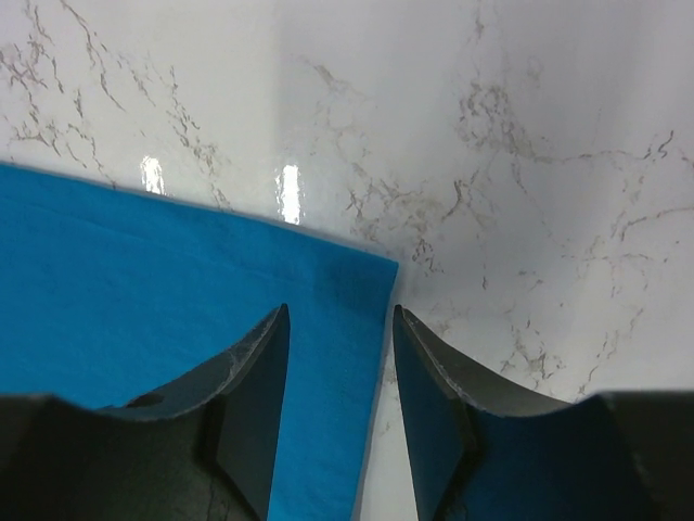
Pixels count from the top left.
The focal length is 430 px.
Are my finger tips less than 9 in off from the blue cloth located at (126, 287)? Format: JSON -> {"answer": true}
